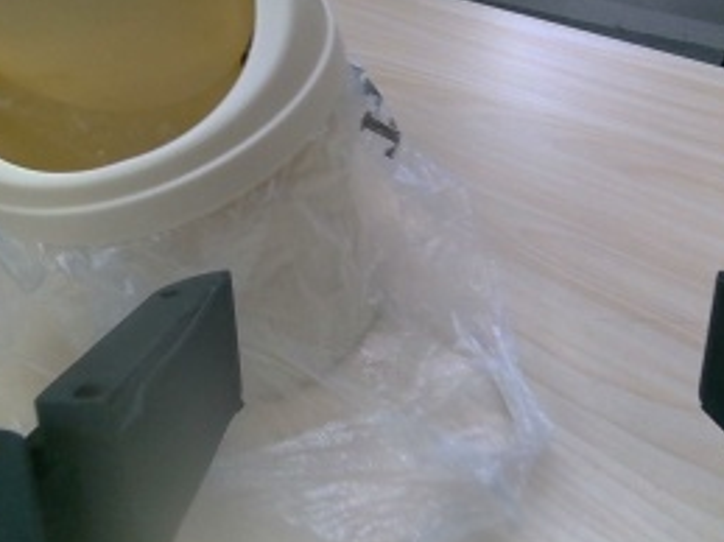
The point at [362, 82] to the point at [507, 155], how far (mm)? Leave out the unit. -> 152
How far away does the bin seen at [124, 127] sit from the point where this was shot (mm)? Leave out the unit. -> 246
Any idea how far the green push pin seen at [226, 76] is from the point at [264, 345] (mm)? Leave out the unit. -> no green push pin in view
